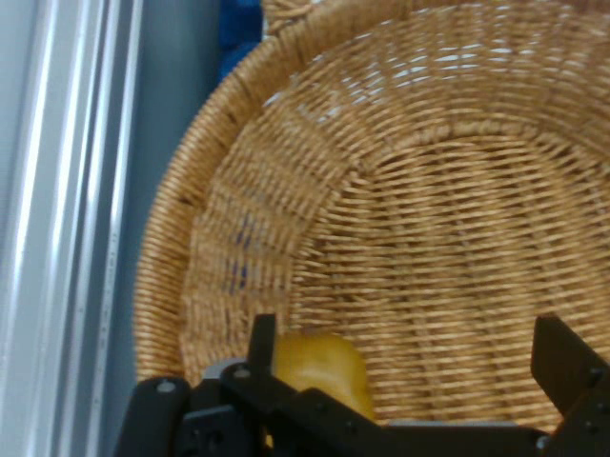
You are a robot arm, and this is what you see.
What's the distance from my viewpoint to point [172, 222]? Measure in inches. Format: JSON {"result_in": 9.5}
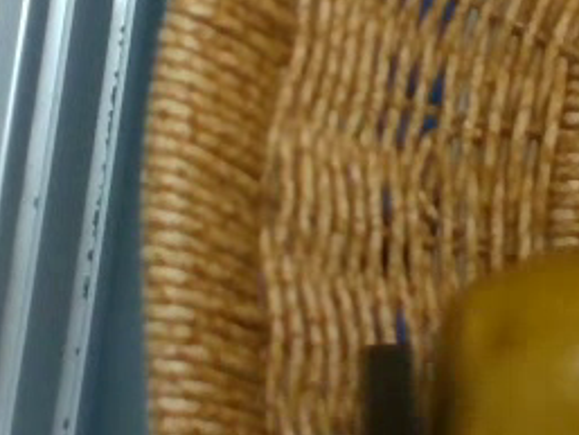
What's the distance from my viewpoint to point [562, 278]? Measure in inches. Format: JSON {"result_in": 7.2}
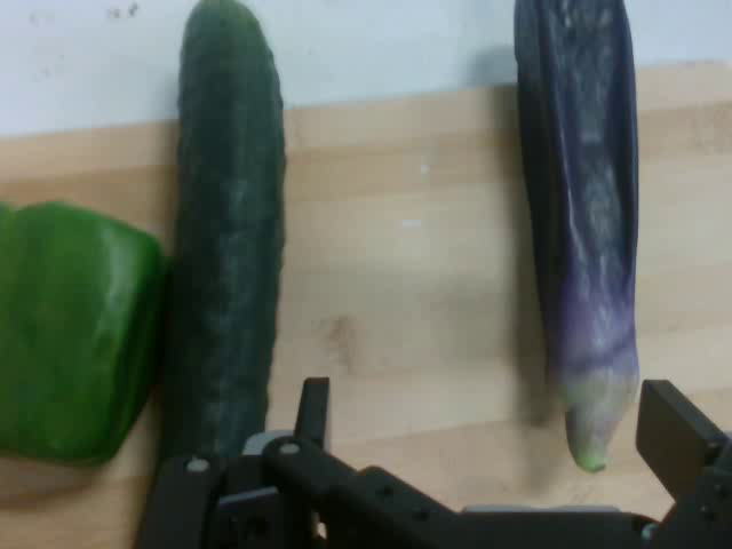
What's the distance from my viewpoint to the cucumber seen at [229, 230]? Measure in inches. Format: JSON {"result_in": 8.8}
